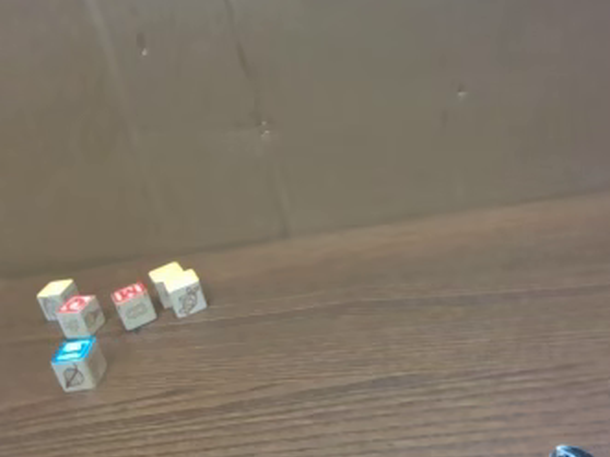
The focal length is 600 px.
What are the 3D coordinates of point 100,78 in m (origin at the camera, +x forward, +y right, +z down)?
(0.619, -0.216, -0.158)

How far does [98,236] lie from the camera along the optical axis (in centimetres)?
70.5

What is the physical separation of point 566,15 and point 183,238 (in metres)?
0.434

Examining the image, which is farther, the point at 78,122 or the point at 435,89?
the point at 78,122

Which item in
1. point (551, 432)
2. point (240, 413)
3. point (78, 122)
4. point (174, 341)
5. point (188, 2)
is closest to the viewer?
point (551, 432)

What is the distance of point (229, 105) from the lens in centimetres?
60.9

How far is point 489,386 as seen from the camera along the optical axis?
375 millimetres

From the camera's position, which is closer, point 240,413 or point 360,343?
point 240,413

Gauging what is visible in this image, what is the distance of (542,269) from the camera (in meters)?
0.486

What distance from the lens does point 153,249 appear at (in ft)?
2.290

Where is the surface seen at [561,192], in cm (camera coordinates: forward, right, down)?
(59.6, 24.2, -3.3)

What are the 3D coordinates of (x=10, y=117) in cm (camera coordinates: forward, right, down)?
(65.8, -33.6, -12.7)

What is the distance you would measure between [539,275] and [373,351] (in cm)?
14.8

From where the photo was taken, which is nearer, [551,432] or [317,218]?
[551,432]

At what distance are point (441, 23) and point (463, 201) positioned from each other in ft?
0.563

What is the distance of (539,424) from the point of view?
0.339m

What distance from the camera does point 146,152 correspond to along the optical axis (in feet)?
2.116

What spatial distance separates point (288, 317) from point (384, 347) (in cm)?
9.8

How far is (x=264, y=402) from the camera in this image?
0.405m

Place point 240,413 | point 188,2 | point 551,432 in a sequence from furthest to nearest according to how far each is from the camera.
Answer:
point 188,2, point 240,413, point 551,432

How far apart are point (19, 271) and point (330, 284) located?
451 millimetres

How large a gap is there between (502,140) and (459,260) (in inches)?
5.24

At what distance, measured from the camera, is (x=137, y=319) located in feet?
1.767
